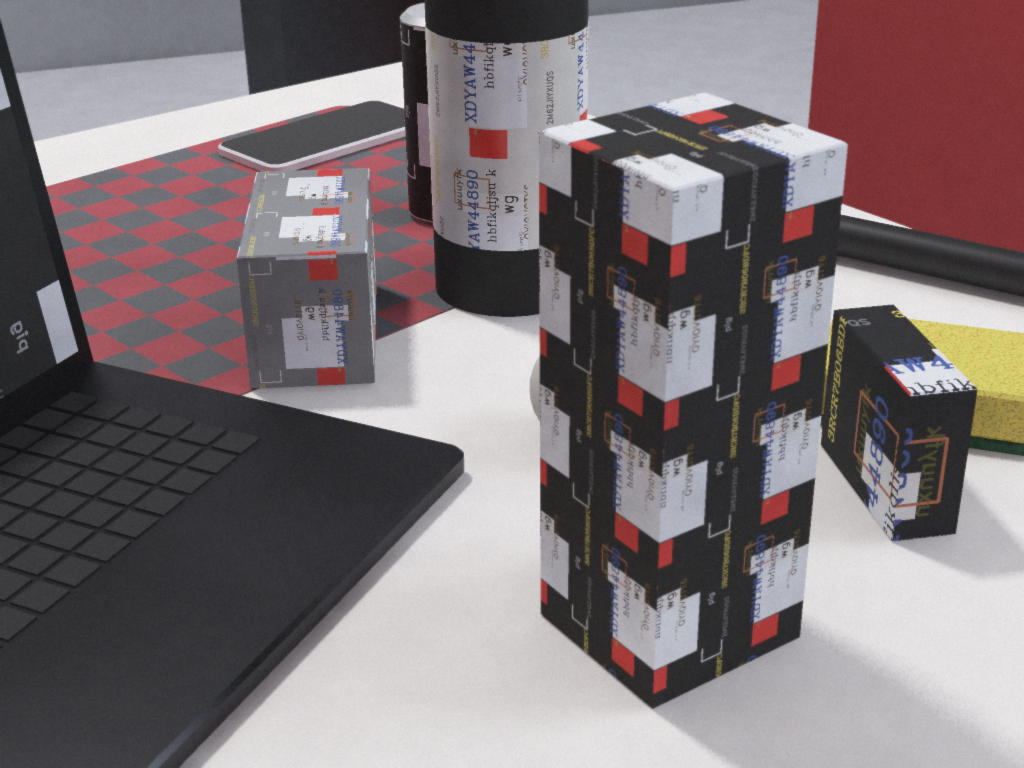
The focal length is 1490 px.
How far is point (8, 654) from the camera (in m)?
0.554
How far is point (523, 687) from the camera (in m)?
0.553
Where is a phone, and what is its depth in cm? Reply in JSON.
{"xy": [318, 138], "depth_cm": 109.6}
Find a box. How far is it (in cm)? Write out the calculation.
Pixel: (897, 421)
Edge pixels: (887, 534), (908, 319)
Apparent size = √((908 − 887)² + (534 − 319)²) = 216 px
True size ≈ 9.7 cm
Depth = focal length × true size / apparent size = 1490 × 9.7 / 216 = 66.9 cm
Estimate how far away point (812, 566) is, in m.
0.620
